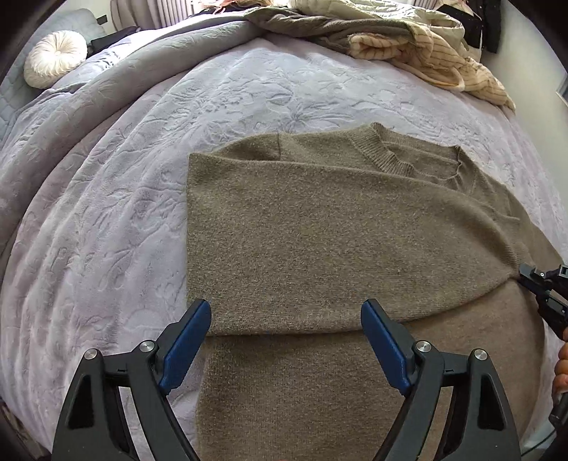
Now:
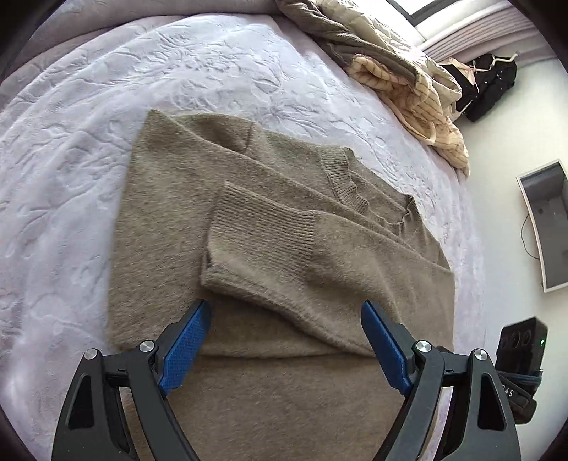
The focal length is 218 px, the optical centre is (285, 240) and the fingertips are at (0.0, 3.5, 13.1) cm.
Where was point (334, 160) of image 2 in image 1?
[365, 138]
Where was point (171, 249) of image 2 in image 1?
[234, 250]
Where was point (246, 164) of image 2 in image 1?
[282, 167]
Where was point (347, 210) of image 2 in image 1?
[393, 177]
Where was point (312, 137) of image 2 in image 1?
[339, 126]
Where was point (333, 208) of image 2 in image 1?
[377, 179]
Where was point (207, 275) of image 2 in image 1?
[269, 264]
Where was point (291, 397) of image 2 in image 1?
[368, 373]
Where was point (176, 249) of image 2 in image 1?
[239, 249]
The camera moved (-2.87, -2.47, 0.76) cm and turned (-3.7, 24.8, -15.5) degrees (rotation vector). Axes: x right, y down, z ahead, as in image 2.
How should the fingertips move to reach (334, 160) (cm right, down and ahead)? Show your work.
Match in image 1: (365, 138)
Lens distortion: too large to triangulate
Depth ≈ 20.5 cm
Right of the camera ≈ 5.0 cm
Down from the camera ≈ -8.0 cm
From the fingertips = (right, down, depth) - fingertips = (5.0, -8.0, 20.5) - (0.0, 3.5, 13.1) = (5.0, -11.5, 7.4) cm
Between the fingers? no
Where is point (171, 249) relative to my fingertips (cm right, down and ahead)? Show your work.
Match in image 1: (234, 250)
Lens distortion: too large to triangulate
Depth ≈ 11.5 cm
Right of the camera ≈ -6.6 cm
Down from the camera ≈ 0.6 cm
From the fingertips = (right, down, depth) - fingertips = (-6.6, 0.6, 11.5) - (0.0, 3.5, 13.1) = (-6.6, -2.9, -1.6) cm
Between the fingers? no
